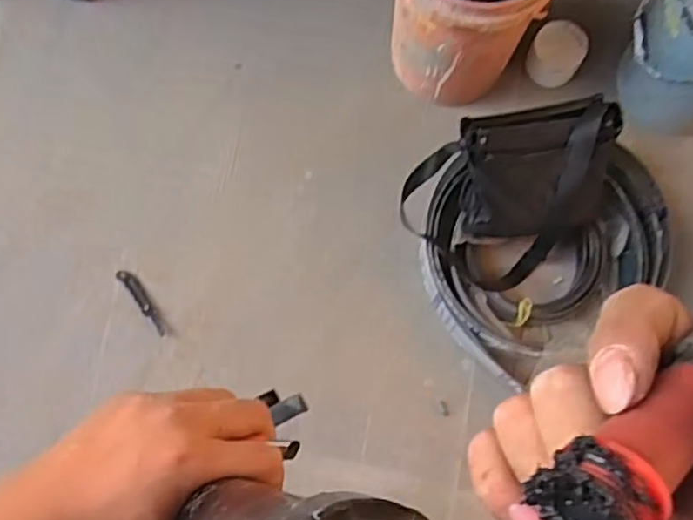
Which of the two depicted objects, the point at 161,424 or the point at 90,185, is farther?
the point at 90,185

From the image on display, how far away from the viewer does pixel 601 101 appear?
1393 mm

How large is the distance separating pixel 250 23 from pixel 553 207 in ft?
2.637

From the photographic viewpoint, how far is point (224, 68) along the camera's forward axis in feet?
5.278

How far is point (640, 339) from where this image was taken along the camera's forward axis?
0.182 meters

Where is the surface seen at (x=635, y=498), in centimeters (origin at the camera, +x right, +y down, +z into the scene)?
(6.7, 5.6, 15.1)

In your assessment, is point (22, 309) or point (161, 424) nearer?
point (161, 424)

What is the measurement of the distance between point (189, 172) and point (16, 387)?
605 millimetres

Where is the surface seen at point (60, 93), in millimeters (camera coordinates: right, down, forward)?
(-648, -357, 1552)

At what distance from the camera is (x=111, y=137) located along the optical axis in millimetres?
1531

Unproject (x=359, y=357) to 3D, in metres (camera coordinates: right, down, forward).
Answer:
(0.023, 0.219, 1.426)

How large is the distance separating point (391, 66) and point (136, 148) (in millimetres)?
596

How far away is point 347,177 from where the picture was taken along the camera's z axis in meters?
1.529

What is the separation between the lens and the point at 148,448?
304 mm

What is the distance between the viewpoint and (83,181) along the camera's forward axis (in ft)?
4.895

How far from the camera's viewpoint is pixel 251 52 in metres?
1.619

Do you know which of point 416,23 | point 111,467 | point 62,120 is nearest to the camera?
point 111,467

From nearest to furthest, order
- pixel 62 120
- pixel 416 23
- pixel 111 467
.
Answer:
1. pixel 111 467
2. pixel 416 23
3. pixel 62 120

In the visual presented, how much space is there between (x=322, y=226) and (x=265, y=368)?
33.6 cm

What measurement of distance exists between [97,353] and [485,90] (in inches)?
39.95

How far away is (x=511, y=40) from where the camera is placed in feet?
4.691

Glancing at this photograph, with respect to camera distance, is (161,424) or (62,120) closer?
(161,424)

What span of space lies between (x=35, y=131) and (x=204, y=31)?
44.3cm
